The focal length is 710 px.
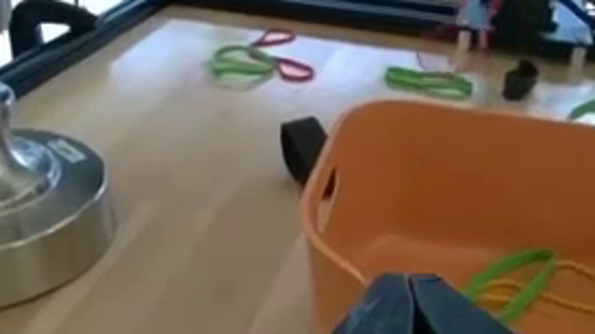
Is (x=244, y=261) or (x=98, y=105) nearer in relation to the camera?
(x=244, y=261)

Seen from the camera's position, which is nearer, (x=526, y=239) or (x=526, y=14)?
(x=526, y=239)

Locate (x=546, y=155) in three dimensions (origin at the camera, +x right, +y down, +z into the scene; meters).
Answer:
(0.121, -0.006, 0.337)

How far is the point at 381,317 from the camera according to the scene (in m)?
0.087

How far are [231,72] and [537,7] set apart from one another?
29.6cm

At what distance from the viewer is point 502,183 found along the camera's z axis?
0.348 m

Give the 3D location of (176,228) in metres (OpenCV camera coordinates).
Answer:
(-0.065, 0.034, 0.382)

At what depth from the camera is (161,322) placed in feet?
1.040

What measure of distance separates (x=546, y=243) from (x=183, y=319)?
184mm

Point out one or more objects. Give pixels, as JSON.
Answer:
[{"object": "yellow-green band", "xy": [543, 287]}]

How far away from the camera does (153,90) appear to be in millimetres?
546

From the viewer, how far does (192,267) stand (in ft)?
1.160

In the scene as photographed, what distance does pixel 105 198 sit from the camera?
1.180 feet

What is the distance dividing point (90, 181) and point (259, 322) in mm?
116

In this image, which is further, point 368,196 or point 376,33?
point 376,33

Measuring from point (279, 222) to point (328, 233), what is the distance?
0.078 metres

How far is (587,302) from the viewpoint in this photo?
33.5 cm

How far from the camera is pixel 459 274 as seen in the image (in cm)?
35.1
